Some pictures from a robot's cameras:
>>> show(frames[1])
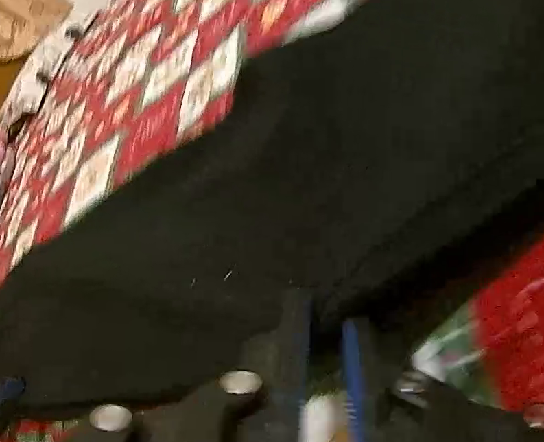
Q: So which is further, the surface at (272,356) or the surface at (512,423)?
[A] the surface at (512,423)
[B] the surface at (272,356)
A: B
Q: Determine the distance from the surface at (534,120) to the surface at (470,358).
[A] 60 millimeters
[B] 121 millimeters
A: A
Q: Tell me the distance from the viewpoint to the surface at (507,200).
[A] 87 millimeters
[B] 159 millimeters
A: A
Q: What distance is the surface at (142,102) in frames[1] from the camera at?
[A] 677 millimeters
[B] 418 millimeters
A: B
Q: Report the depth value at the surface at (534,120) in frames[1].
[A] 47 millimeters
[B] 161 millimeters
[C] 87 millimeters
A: C
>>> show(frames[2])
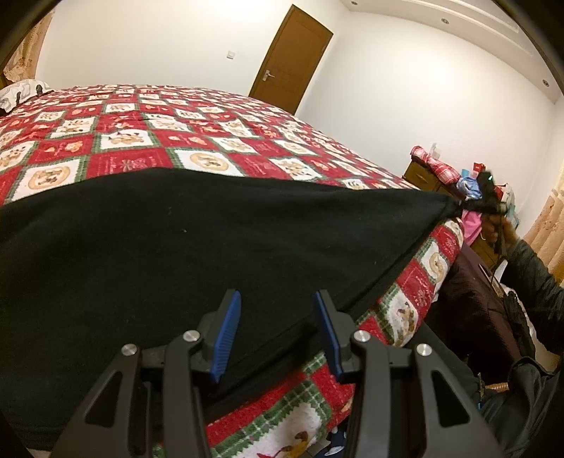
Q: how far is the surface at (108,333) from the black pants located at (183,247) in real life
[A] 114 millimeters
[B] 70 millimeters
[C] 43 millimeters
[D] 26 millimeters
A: B
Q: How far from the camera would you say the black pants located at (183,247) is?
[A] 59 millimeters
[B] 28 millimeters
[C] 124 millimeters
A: C
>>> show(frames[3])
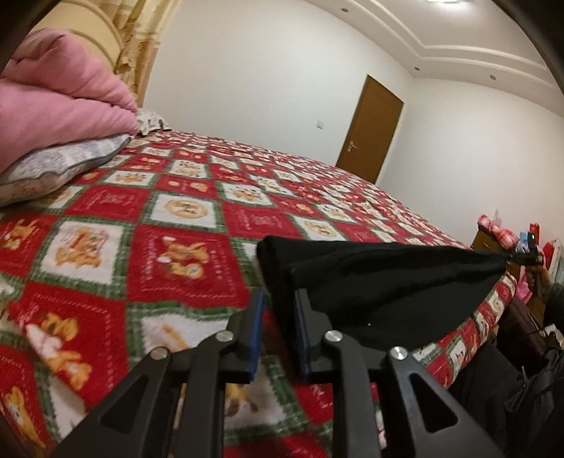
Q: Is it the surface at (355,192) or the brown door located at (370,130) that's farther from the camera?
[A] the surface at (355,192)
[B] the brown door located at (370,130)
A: B
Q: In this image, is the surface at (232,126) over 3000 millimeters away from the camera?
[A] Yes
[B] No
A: B
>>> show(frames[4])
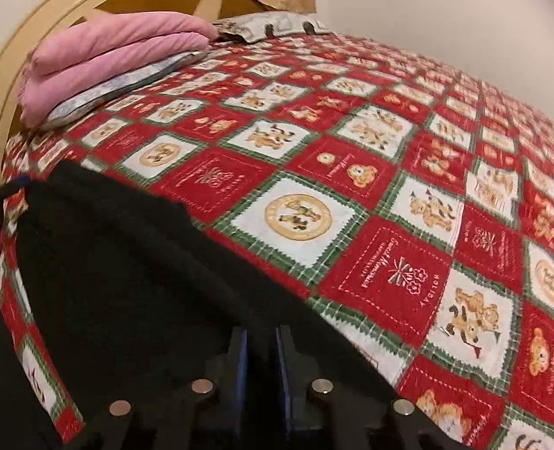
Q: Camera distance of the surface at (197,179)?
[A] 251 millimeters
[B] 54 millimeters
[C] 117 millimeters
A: A
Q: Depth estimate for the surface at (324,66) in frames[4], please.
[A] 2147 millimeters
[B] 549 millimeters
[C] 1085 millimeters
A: B
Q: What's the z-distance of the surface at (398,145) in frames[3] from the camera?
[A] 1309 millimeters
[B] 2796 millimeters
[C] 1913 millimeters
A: B
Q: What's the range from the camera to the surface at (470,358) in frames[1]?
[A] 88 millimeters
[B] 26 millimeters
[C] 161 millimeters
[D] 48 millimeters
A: A
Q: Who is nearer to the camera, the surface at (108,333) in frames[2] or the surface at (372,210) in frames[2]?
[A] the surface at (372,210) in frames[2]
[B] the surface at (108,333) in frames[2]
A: B
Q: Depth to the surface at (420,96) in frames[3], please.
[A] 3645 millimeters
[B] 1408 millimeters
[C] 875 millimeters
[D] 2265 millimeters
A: D
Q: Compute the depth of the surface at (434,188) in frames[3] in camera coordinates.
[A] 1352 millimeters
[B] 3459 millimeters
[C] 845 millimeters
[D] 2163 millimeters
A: D
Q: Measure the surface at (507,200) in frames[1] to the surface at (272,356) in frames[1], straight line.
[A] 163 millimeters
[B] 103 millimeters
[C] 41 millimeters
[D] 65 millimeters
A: D
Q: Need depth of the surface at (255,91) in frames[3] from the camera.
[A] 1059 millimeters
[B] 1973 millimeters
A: B
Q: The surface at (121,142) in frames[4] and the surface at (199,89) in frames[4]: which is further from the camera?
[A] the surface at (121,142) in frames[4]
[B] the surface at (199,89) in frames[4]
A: B
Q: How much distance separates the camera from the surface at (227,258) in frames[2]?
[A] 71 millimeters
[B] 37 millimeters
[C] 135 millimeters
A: C
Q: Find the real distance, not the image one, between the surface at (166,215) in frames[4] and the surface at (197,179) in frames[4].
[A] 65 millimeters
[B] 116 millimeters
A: A
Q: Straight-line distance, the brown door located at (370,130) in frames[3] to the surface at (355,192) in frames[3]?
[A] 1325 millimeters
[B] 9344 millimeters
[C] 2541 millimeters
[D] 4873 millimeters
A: C
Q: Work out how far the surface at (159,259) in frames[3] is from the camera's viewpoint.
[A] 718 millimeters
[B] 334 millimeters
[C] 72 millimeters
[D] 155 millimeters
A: D
